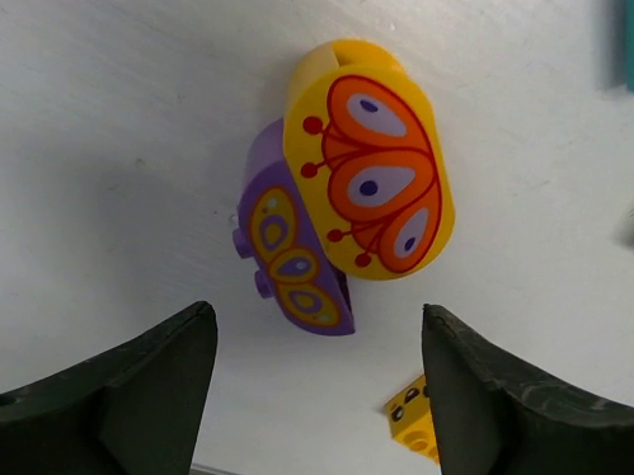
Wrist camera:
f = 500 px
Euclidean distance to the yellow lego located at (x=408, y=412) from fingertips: 8.9 centimetres
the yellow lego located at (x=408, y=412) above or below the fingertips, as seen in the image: below
